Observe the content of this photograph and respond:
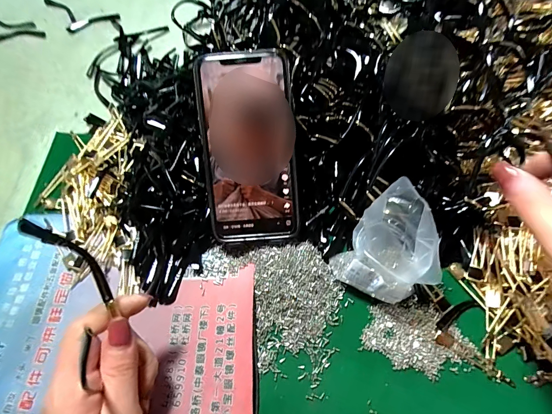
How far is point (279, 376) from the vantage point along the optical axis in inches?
10.19

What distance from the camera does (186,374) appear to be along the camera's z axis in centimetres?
26.4

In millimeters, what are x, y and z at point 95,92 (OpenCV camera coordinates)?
(-224, -143, 413)

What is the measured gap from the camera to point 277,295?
274 mm

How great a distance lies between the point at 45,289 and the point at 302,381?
0.799 feet

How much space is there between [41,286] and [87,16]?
0.396m

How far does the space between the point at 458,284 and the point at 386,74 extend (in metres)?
0.189

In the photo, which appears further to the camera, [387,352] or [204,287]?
[204,287]

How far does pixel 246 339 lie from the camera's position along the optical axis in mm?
263

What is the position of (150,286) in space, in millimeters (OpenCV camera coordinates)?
(-112, 72, 293)

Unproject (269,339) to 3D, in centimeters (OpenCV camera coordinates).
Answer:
(-0.4, 11.2, 27.0)

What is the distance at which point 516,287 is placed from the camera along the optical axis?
0.252 metres

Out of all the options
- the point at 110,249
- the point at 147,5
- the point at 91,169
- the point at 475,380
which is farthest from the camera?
the point at 147,5

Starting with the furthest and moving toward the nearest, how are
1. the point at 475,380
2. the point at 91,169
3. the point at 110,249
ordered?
the point at 91,169 → the point at 110,249 → the point at 475,380

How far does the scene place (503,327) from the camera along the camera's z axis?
0.246 meters

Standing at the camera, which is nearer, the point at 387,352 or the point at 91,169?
the point at 387,352

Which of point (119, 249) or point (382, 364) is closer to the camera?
point (382, 364)

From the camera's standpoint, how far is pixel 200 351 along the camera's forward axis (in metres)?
0.271

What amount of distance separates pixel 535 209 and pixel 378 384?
172 millimetres

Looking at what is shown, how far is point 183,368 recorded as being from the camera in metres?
0.267

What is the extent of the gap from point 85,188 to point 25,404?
7.42 inches

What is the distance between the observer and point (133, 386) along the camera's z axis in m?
0.213

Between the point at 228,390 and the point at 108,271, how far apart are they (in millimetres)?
155
